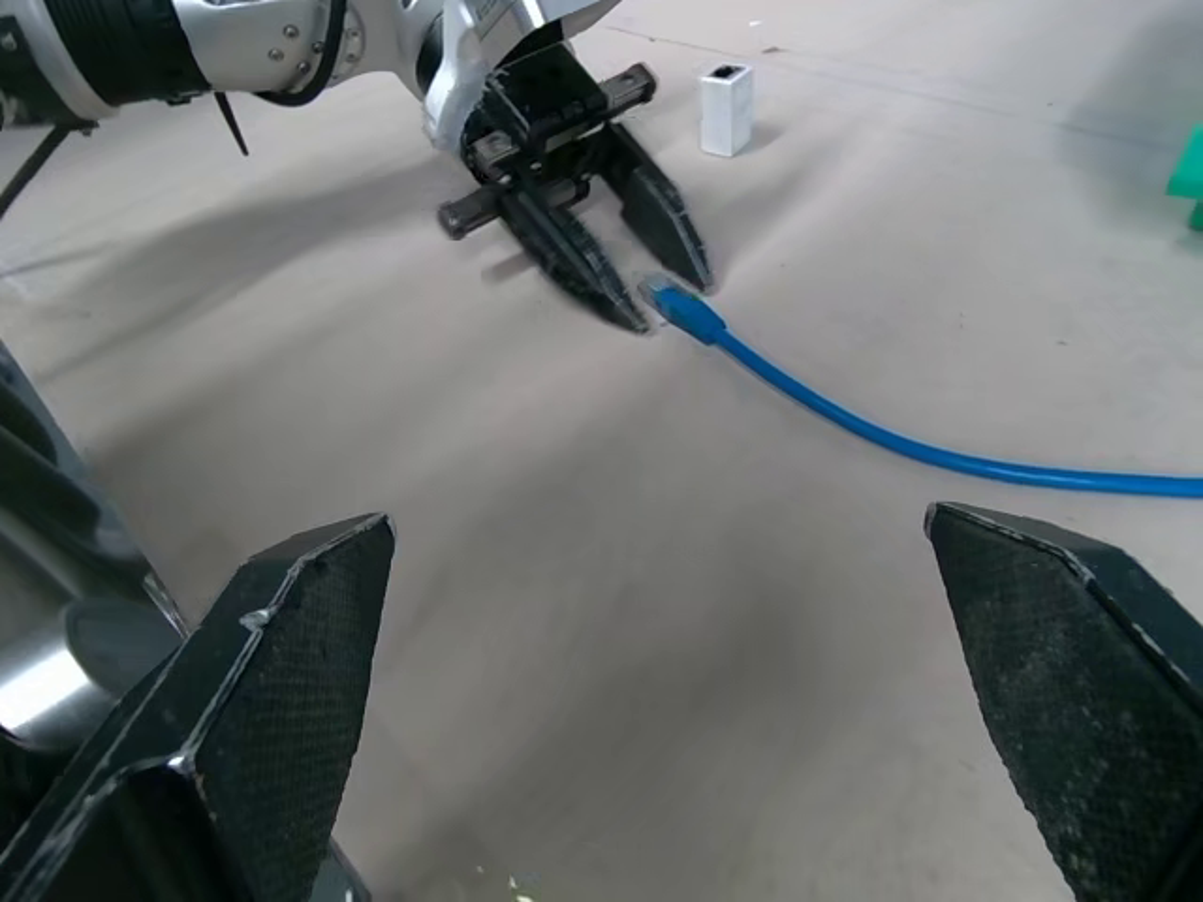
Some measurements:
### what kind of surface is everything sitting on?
It's a plain, flat, pale greyish-beige surface with a few scuffs and specks.

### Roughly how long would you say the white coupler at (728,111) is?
42 millimetres

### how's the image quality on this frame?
A bit soft, but usable

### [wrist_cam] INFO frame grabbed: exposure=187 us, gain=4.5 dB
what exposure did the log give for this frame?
187 us

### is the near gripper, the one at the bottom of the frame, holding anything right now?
No, there's nothing between its fingers.

